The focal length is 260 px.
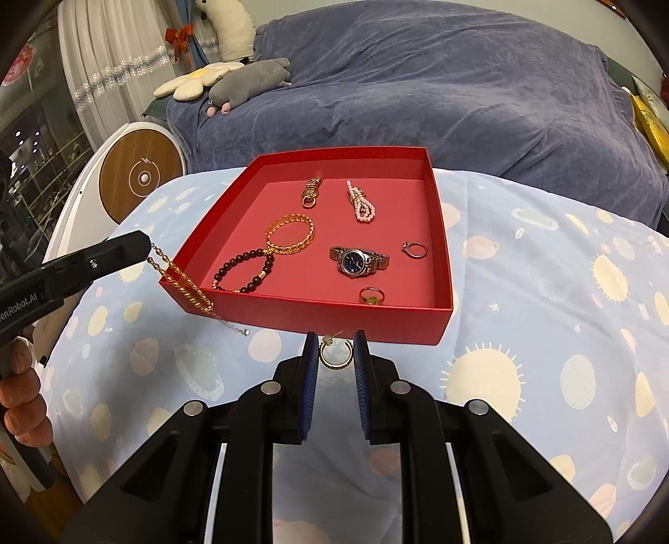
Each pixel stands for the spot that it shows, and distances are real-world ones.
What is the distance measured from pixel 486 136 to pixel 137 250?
0.82 meters

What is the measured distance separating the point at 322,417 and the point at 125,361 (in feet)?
0.73

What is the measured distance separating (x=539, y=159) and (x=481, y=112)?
224mm

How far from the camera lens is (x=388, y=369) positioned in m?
0.09

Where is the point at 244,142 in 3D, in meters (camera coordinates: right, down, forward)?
(-0.357, -0.512, 0.885)

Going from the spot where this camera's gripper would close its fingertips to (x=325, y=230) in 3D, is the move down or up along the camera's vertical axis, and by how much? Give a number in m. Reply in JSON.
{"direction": "up", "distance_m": 0.082}

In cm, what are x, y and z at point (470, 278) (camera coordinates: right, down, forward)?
(12.1, 0.6, 20.6)

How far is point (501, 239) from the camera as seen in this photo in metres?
0.23

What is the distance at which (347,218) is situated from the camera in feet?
0.94

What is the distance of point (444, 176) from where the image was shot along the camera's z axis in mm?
315

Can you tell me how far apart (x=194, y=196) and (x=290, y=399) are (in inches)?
17.68

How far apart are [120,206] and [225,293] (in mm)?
1021

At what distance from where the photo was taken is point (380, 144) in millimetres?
725

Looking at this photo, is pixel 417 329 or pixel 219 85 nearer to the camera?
pixel 417 329

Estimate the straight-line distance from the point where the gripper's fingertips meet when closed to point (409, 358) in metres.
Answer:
0.07

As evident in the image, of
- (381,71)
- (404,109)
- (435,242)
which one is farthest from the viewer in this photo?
(381,71)

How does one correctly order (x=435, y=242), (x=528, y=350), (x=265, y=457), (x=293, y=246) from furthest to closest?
(x=293, y=246) → (x=435, y=242) → (x=528, y=350) → (x=265, y=457)

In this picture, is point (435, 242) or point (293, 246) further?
point (293, 246)

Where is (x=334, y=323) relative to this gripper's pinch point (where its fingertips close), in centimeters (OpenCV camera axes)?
(-0.1, -0.1, 4.5)

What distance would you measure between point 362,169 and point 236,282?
0.22 metres

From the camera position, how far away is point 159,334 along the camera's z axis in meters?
0.22

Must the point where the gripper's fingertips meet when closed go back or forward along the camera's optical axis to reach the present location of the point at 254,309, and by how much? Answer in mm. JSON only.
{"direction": "forward", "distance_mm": 54}

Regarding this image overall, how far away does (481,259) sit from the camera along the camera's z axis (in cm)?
21.7

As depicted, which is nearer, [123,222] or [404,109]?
[123,222]

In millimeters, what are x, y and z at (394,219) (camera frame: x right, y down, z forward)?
(65, -57, 272)

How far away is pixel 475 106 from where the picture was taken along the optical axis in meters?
0.57

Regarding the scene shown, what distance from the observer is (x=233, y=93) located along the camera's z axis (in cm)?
86.7
